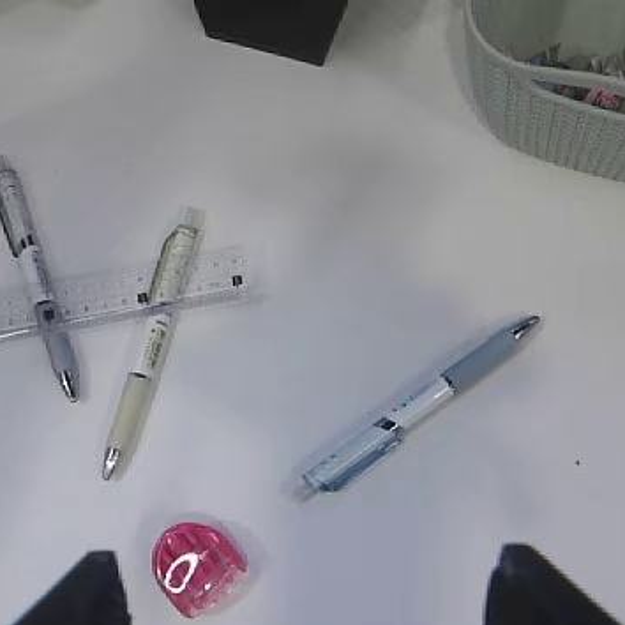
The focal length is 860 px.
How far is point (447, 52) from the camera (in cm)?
47.0
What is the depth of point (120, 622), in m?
0.11
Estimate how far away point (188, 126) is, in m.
0.48
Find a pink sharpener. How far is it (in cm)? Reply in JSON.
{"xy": [196, 564], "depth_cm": 40.2}
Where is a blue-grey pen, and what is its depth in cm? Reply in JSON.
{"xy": [369, 445], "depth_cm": 41.3}
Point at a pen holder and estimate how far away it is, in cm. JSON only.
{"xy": [267, 30], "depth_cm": 46.7}
